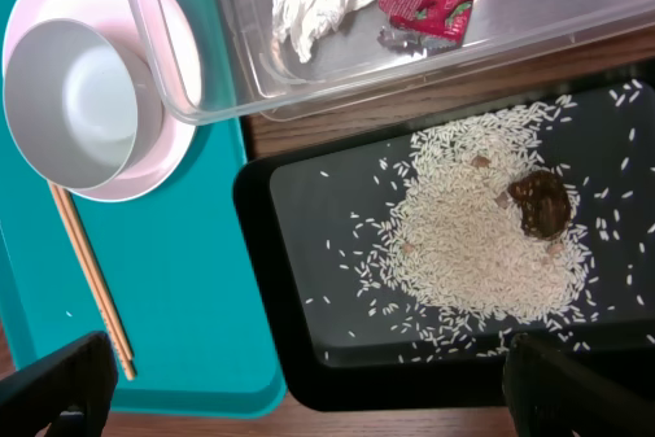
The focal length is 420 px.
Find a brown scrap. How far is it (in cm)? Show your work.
Location: (541, 202)
Edge pixels: (530, 173), (555, 237)
Size in pixels = √((555 − 530)² + (237 − 173)²) = 69 px
Actual size ≈ 4.1 cm
Depth = focal length × actual size ÷ size in pixels = 420 × 4.1 ÷ 69 = 25.0 cm
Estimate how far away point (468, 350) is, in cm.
30.0
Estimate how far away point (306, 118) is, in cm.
30.3
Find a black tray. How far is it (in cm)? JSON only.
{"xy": [301, 346], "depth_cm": 33.1}
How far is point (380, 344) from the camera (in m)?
0.319
